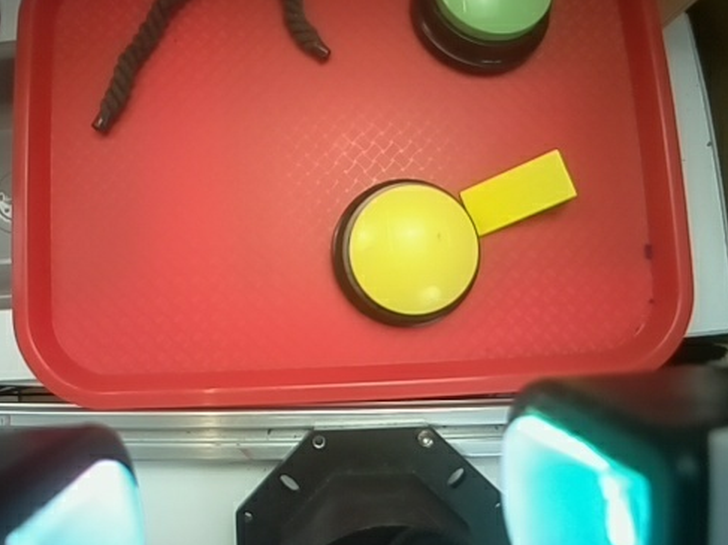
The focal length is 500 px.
Tell me the distance between the camera and the red tray at (250, 291). Answer in cm.
Answer:
30.3 centimeters from the camera.
Does the yellow button at (411, 250) fall at a range of less than 70 centimeters from the camera?
Answer:
yes
How far into the scene is the point at (547, 120), counting from the camera (cm)?
Answer:
The camera is 32.5 centimeters from the point at (547, 120).
What's the distance from my viewpoint to the point at (486, 20) (cm)?
Answer:
29.2 centimeters or so.
Give an estimate of the distance between the red tray at (250, 291) and the point at (562, 169). Answer in cm.
Answer:
Straight line: 20.8 centimeters.
For this image, determine the depth of the point at (238, 418). Answer in cm.
Answer:
Maybe 29.5 centimeters.
distance camera the point at (619, 336)
Answer in cm.
Answer:
About 31.4 centimeters.
How far does the point at (562, 169) lie from the point of view of this shot (cm)?
Answer:
The point at (562, 169) sits about 31.0 centimeters away.
